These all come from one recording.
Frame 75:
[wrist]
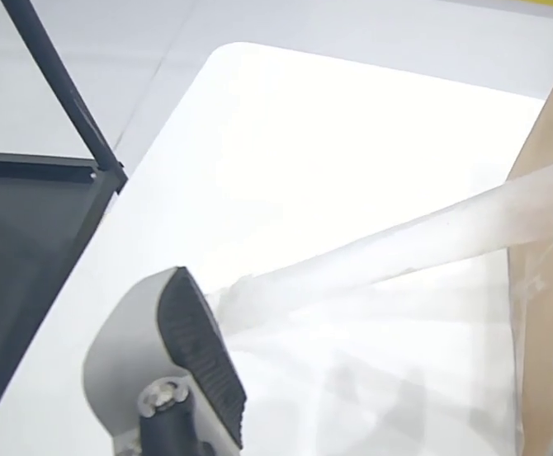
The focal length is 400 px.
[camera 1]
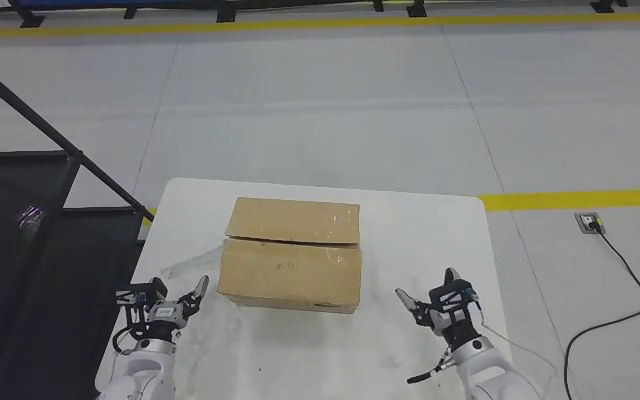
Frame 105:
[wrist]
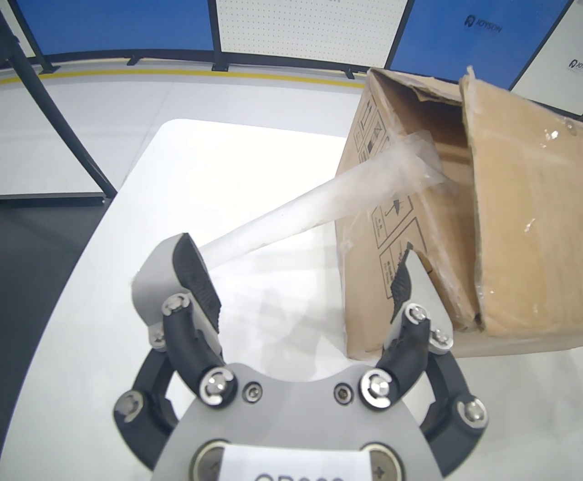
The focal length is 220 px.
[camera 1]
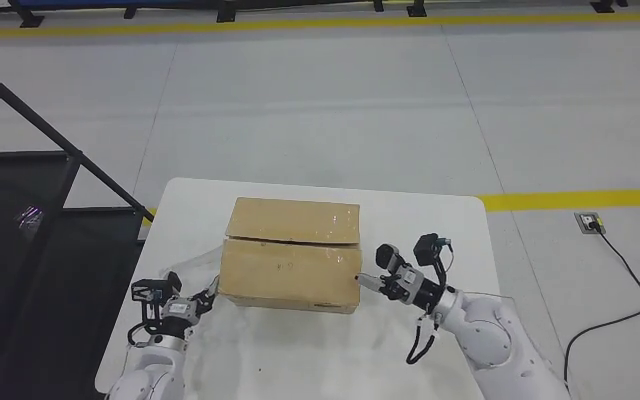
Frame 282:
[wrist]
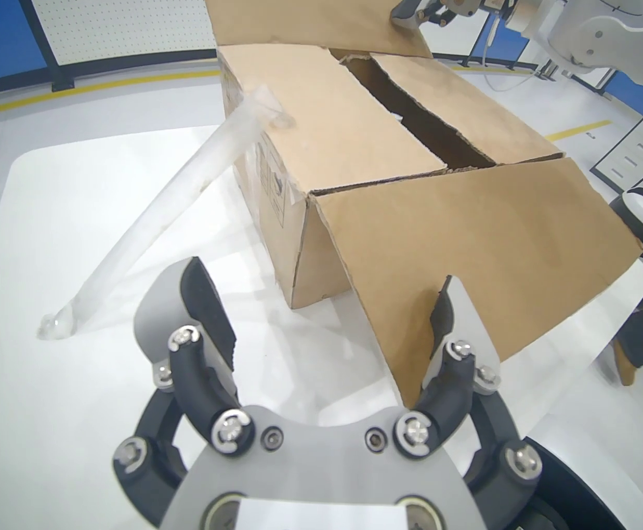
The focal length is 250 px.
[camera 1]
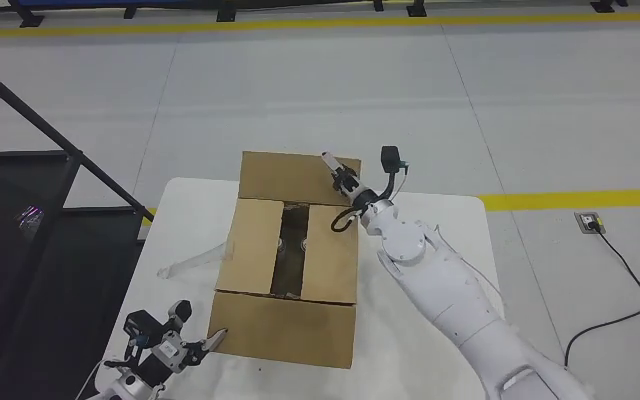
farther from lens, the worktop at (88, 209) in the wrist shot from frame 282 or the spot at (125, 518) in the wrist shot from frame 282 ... worktop at (88, 209) in the wrist shot from frame 282
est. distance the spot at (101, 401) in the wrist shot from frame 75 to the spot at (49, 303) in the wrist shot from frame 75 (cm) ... 51
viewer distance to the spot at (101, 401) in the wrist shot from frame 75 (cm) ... 9
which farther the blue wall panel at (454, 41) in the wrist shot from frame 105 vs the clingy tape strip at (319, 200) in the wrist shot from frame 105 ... blue wall panel
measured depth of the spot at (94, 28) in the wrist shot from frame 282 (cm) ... 138
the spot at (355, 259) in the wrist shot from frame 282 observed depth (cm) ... 13
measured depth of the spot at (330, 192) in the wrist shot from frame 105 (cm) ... 15
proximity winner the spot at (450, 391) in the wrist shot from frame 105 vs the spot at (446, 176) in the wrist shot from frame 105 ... spot at (450, 391) in the wrist shot from frame 105
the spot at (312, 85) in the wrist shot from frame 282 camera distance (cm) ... 22
